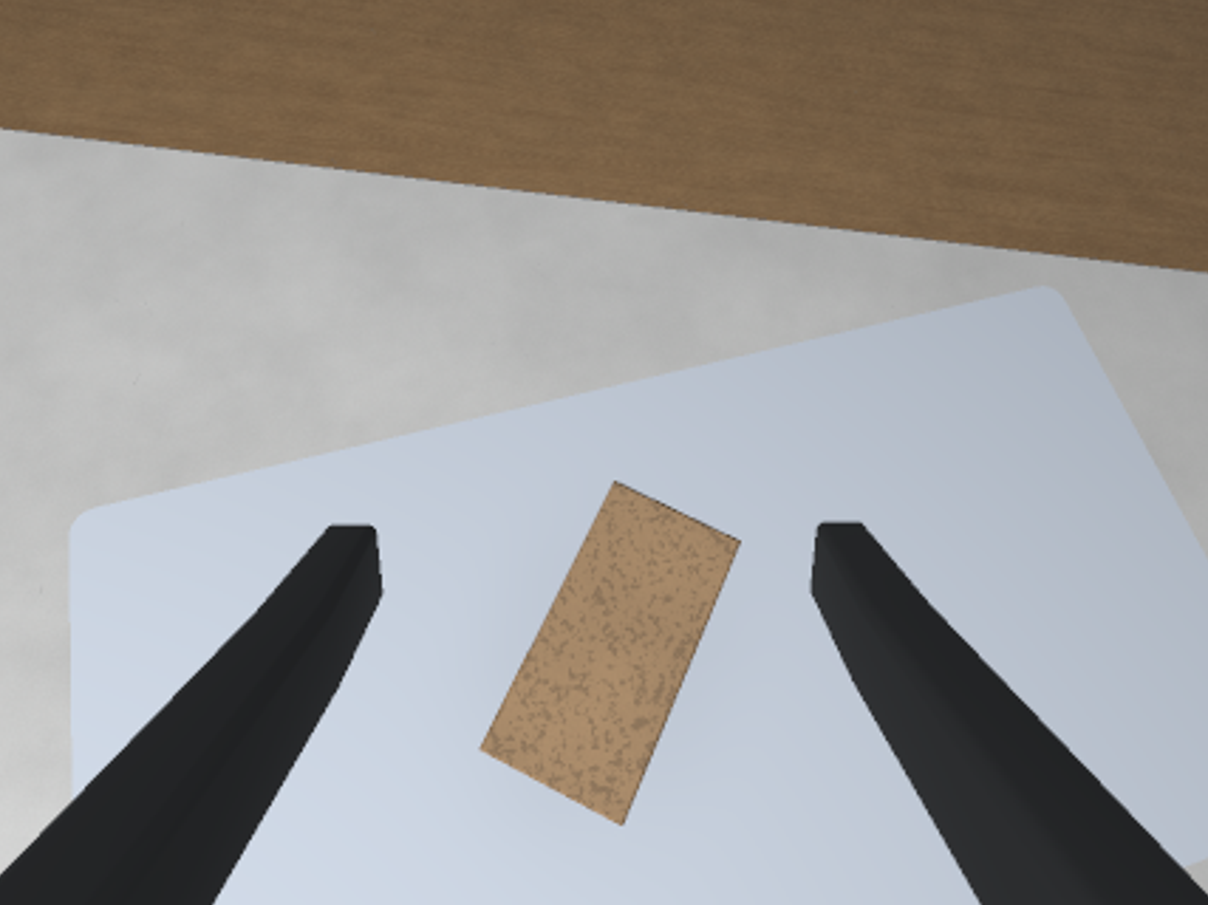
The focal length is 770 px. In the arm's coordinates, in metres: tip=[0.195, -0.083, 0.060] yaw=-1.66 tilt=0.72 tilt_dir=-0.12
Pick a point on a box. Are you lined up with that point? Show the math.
Box: pixel (612, 651)
Where the gripper would land if lowered straight down: (590, 609)
Error right in the image ≈ 0.005 m
Error up in the image ≈ -0.010 m
Image right, in the arm's axes = (cos(yaw), sin(yaw)) = (cos(-1.66), sin(-1.66)) = (-0.089, -0.996)
Image up, in the arm's axes = (-sin(yaw), cos(yaw)) = (0.996, -0.089)
Move = error right × image right + error up × image up = 0.005 × (-0.089, -0.996) + (-0.010) × (0.996, -0.089) = (-0.010, -0.004) m
New position = tip + move = (0.195, -0.083) + (-0.010, -0.004) = (0.185, -0.087) m
Distance to move = √((-0.010)² + (-0.004)²) = 0.011 m
Lined up (within 0.02 m)? 0.011 < 0.02, so yes
